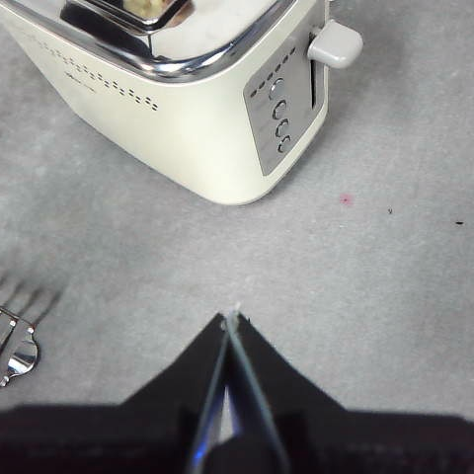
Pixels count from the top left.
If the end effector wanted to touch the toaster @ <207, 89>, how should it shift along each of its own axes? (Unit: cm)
1.6 cm left, then 5.9 cm up, then 14.4 cm forward.
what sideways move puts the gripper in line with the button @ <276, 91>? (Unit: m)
0.026 m right.
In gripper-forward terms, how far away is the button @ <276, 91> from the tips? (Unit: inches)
Approx. 7.3 in.
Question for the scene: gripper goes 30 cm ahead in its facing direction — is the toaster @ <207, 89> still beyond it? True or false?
False.
